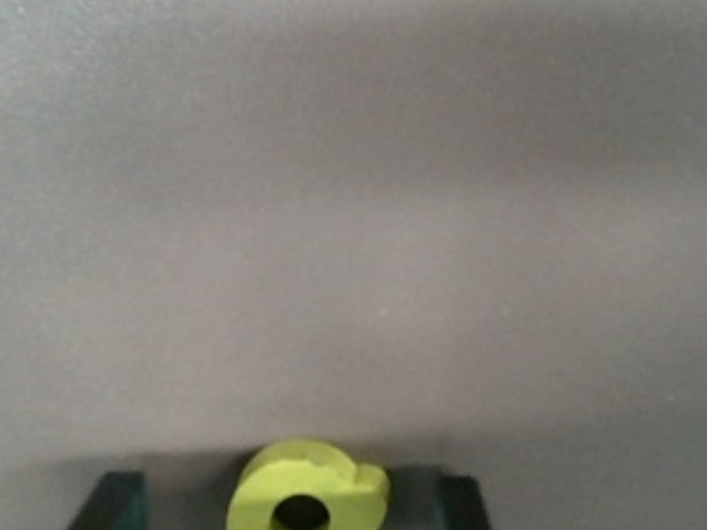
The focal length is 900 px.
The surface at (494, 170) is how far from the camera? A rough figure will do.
around 0.15 m
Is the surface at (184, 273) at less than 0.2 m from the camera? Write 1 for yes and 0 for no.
1
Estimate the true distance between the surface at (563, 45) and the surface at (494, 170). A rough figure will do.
around 0.02 m
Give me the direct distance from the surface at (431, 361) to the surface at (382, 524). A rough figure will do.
around 0.03 m
